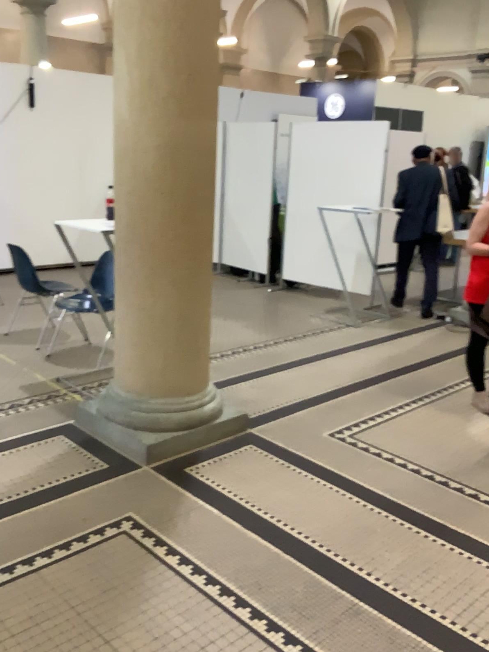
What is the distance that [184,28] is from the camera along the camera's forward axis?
308cm

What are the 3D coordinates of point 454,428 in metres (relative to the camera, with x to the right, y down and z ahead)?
(1.26, 0.61, 4.02)

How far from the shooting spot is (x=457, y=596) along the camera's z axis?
8.16ft

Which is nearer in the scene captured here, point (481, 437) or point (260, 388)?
point (481, 437)

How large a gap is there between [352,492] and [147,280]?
146 cm

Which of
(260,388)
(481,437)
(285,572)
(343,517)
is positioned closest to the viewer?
(285,572)

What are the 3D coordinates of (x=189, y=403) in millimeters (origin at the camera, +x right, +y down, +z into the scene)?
(-300, 425, 3626)

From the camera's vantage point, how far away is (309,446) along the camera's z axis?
12.1 feet

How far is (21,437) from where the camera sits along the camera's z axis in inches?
141

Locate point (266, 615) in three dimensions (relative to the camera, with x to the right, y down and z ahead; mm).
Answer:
(77, 1009, 2325)

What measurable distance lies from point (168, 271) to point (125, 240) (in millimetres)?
268

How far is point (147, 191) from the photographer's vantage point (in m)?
3.25

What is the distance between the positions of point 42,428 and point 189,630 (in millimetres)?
1807

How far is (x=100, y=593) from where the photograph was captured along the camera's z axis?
240 cm

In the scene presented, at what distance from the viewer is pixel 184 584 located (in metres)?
2.47

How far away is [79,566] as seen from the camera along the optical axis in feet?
8.34

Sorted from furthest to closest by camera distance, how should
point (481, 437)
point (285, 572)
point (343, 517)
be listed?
point (481, 437) > point (343, 517) > point (285, 572)

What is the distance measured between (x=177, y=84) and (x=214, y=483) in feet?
6.36

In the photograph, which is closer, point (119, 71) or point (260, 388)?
point (119, 71)

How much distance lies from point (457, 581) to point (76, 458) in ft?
6.20

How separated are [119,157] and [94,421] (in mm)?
1417

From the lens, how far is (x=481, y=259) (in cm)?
395
